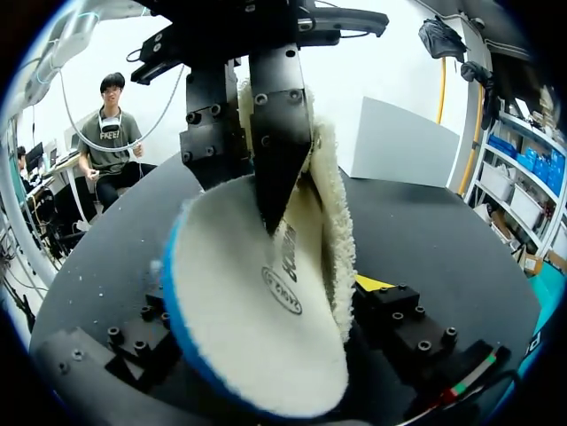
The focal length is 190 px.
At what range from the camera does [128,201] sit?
0.199 meters

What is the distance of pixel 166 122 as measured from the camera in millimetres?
1267

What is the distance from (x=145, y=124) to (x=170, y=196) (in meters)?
1.655

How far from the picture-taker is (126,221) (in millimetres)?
164

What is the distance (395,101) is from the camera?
1186mm

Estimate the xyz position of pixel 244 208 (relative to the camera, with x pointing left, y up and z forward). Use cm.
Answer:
(1.4, 0.1, 6.3)

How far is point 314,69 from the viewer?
1111 millimetres

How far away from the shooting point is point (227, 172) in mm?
74

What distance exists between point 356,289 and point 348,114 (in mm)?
297

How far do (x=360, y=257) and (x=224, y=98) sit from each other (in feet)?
0.496

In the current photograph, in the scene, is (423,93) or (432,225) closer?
(432,225)

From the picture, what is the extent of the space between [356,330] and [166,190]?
0.276 metres

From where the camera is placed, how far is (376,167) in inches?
11.65

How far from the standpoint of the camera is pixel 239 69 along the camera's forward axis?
1051 millimetres

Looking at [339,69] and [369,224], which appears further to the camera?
[339,69]

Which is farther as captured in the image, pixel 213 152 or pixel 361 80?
pixel 361 80

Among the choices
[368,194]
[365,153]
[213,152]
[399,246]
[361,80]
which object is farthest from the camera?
[361,80]

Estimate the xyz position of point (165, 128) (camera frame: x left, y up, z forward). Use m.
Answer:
(1.061, 0.736, 1.295)

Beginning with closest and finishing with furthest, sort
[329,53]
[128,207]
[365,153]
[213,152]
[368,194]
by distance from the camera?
[213,152] < [128,207] < [368,194] < [365,153] < [329,53]

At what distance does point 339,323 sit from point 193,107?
118 millimetres

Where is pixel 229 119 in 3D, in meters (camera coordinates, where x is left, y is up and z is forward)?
(0.023, 0.038, 0.068)

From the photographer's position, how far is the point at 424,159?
0.289 metres
